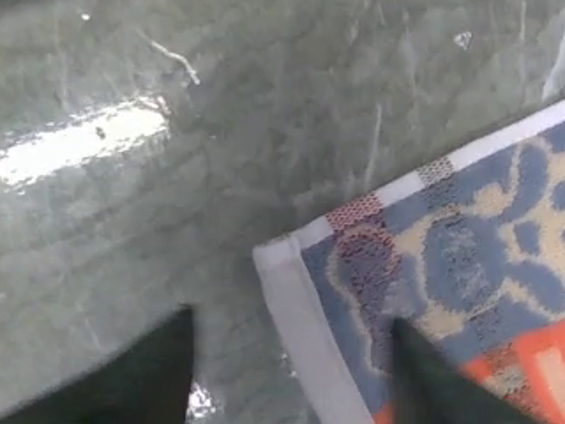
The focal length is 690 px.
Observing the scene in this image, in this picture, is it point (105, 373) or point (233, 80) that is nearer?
point (105, 373)

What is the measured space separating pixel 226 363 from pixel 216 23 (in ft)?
0.34

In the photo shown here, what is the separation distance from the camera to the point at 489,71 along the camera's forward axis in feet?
0.70

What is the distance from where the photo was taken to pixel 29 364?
0.21 metres

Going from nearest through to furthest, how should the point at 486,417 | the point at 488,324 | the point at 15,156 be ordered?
the point at 486,417 < the point at 15,156 < the point at 488,324

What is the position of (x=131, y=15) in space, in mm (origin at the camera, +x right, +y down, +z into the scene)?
(-43, -56, 202)

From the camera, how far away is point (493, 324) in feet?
0.73

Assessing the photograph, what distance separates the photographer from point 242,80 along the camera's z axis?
0.21m

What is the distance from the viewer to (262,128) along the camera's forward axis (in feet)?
0.69

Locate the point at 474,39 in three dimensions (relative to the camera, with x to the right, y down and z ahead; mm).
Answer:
(59, -53, 212)

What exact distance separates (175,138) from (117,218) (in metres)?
0.03

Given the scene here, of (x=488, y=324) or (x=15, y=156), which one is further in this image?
(x=488, y=324)

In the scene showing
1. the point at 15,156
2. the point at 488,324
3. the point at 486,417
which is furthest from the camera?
the point at 488,324

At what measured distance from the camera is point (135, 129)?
0.676 feet

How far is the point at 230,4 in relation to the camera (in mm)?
204

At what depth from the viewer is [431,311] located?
221mm

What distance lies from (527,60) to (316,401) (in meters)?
0.13

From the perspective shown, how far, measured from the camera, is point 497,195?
8.62 inches

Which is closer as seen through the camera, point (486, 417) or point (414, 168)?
point (486, 417)

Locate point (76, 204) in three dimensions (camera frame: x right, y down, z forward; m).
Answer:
(-0.060, -0.002, 0.207)

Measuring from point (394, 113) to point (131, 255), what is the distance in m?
0.09

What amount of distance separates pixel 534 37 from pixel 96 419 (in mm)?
181
